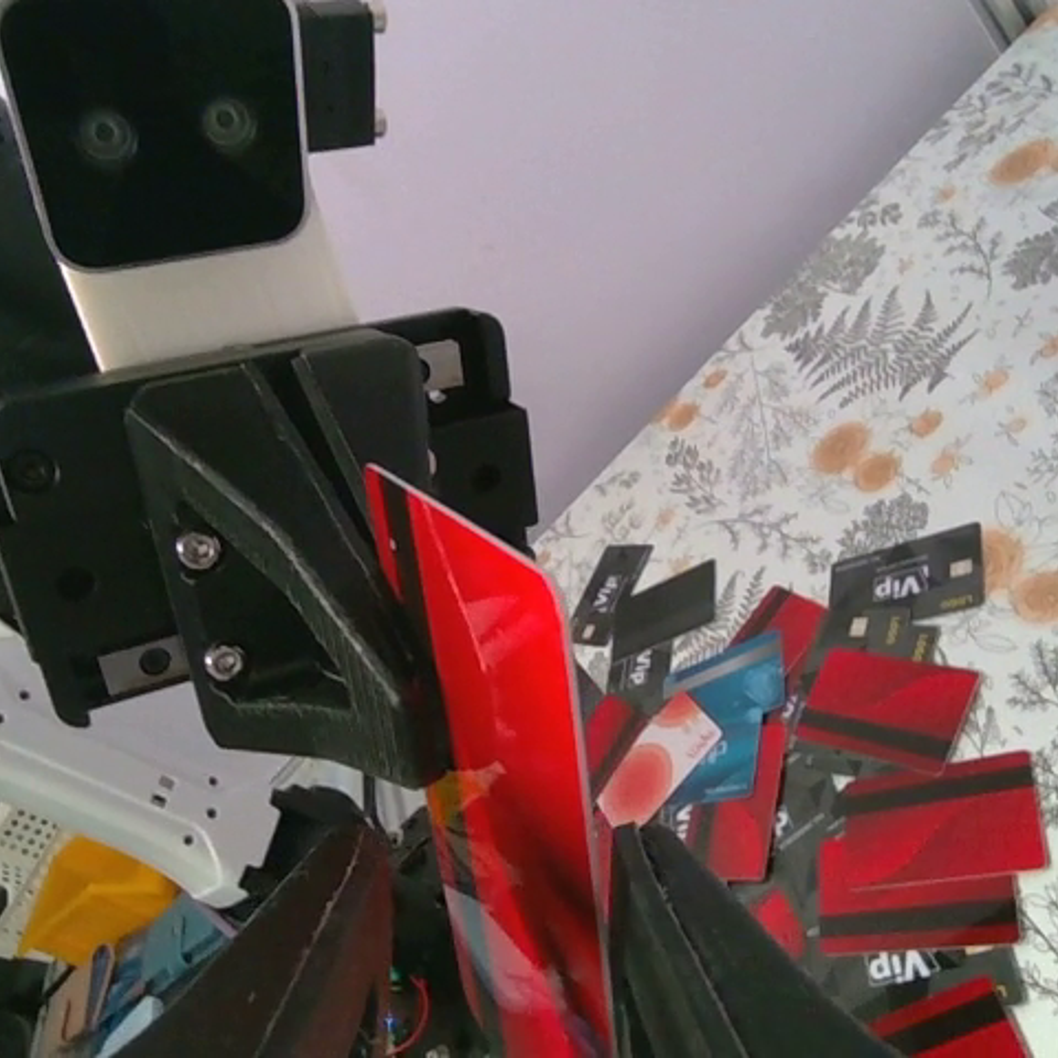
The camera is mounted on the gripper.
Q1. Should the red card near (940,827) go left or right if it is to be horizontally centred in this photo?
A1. left

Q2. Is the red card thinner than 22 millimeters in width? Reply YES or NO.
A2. NO

